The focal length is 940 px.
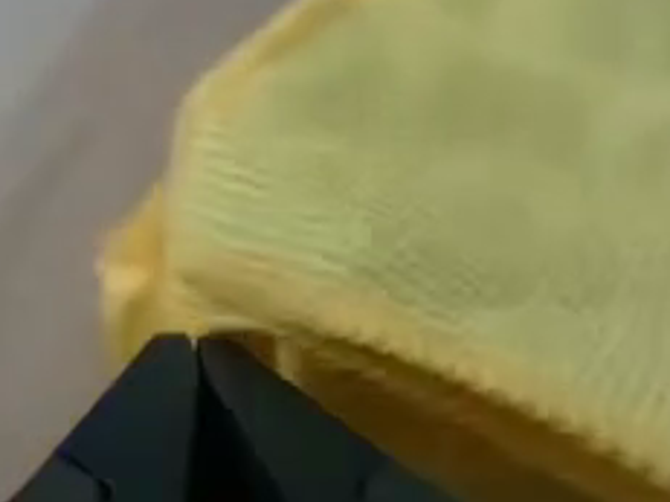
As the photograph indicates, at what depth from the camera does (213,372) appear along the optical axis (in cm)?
9.1

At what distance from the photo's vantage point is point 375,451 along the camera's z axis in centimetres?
7.9

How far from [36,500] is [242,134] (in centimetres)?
7.5

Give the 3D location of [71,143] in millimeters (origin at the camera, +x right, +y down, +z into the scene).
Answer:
(-44, -18, 152)

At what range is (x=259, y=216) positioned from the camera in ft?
0.404

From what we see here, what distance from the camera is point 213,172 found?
0.126m

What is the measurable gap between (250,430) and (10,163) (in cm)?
8.9

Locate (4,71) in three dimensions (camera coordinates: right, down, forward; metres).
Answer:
(-0.060, -0.033, 0.162)

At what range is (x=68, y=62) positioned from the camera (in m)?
0.163

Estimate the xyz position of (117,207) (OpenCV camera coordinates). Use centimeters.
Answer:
(-3.4, -0.7, 14.5)

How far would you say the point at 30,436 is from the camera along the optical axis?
4.80 inches

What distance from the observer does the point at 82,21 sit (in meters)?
0.170

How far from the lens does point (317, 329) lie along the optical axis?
0.115 m

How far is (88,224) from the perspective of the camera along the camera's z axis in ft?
0.469
